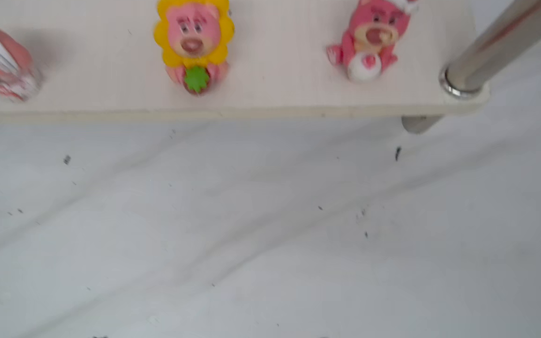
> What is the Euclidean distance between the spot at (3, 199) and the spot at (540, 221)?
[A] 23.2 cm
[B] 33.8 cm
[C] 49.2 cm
[C] 49.2 cm
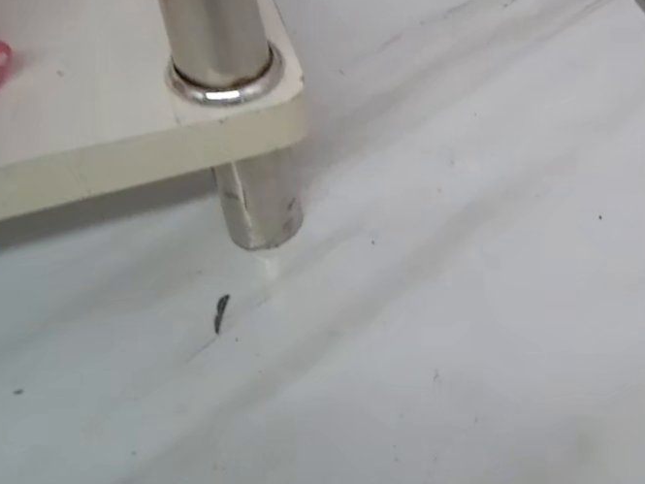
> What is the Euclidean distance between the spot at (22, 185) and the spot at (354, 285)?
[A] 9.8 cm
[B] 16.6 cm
[A] 9.8 cm
